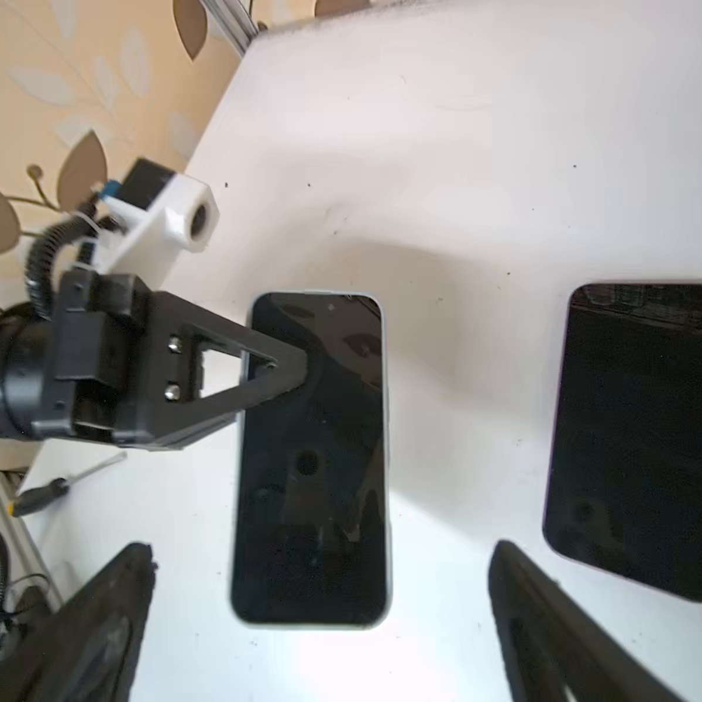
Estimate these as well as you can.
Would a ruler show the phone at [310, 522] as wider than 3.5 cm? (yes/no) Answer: Yes
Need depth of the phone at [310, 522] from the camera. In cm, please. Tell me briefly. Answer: It's 18.2 cm away.
